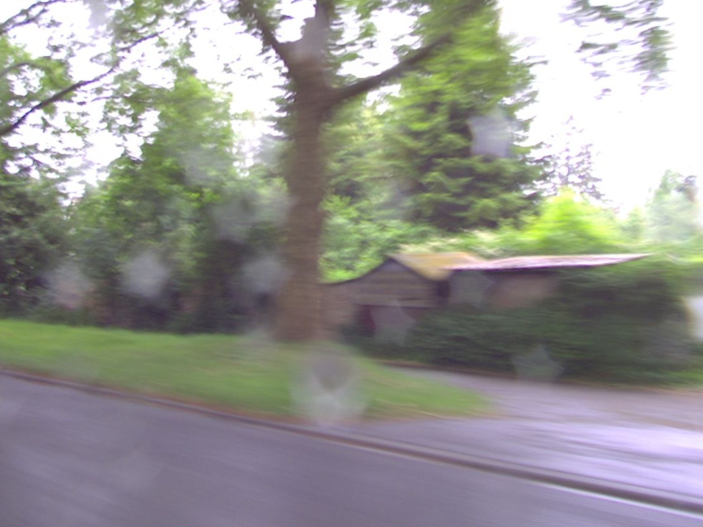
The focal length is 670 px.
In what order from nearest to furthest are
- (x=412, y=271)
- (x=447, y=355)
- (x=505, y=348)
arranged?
(x=505, y=348)
(x=447, y=355)
(x=412, y=271)

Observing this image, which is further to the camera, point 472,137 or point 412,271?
point 472,137

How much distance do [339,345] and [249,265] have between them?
8619 millimetres

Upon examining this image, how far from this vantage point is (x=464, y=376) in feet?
46.3

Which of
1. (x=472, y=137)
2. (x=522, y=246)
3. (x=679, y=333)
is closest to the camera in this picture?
(x=679, y=333)

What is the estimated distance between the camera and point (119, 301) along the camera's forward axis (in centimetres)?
2242

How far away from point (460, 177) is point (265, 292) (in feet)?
52.9

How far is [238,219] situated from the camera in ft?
62.0

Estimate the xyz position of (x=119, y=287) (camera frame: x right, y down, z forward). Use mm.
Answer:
(-8055, 811, 22331)

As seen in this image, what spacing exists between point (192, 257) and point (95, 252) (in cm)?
851

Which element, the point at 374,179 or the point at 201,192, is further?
the point at 201,192

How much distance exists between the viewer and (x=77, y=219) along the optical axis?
27.8m

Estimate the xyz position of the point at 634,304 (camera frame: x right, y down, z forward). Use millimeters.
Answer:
(5231, 757, 13306)

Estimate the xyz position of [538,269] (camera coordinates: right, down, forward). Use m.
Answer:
(3.90, 0.12, 14.76)

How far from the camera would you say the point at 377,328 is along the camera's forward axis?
1649 centimetres

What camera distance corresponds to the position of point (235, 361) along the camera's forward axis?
950cm

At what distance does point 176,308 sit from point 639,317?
1316 centimetres

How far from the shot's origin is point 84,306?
77.0ft

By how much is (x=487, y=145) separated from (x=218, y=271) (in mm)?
17674

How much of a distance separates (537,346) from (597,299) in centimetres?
142

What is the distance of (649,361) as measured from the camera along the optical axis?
42.2 feet

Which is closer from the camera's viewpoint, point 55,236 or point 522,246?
point 522,246

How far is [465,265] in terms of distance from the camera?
59.9 feet
